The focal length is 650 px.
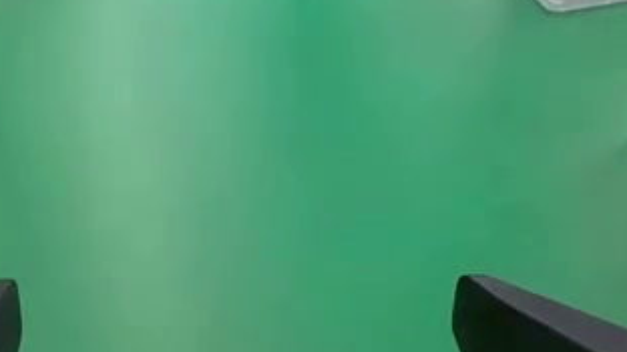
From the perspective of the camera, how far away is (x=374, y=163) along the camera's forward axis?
32.3 cm

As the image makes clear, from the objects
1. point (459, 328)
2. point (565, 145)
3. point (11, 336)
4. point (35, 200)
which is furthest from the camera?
point (565, 145)

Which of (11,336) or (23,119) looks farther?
(23,119)

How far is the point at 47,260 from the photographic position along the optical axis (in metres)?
0.27

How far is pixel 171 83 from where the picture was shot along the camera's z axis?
34.5cm

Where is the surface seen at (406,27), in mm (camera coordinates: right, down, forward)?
(50, -83, 388)

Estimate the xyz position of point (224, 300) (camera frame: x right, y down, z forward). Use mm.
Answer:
(-37, 52, 268)

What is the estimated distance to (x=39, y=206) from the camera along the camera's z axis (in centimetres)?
28.7

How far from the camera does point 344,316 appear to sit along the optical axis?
269 mm

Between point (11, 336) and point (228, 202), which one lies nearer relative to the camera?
point (11, 336)

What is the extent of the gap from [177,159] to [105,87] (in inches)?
2.58

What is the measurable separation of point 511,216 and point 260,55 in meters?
0.15

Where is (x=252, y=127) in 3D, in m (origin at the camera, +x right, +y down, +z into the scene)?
(-0.032, -0.024, 0.331)

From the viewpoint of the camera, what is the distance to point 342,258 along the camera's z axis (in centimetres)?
28.8

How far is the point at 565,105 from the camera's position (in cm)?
35.8

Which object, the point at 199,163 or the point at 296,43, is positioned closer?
the point at 199,163

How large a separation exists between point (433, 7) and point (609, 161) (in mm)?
131

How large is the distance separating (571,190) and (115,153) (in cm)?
21.3

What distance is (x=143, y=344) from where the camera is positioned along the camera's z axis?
25.1 cm

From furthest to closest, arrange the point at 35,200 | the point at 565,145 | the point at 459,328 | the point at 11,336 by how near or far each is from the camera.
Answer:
the point at 565,145 → the point at 35,200 → the point at 459,328 → the point at 11,336

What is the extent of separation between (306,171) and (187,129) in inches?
2.51

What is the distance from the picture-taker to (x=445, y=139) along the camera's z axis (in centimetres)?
33.7

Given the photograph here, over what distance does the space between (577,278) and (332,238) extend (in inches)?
3.98
